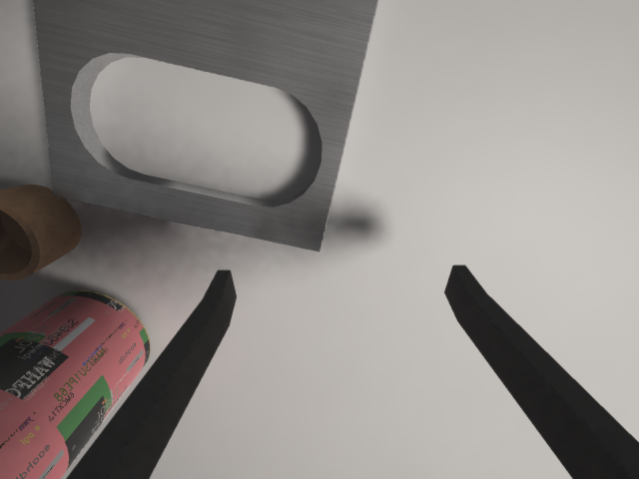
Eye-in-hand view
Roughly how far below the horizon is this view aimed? 68 deg.
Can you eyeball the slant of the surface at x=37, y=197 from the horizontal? 88 deg.
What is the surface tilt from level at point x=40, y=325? 90 deg.
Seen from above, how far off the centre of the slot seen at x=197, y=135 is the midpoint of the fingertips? 8.4 cm.
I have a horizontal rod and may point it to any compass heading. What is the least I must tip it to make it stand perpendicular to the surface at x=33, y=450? 0 deg.
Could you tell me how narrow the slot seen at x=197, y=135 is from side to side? 5.2 cm.
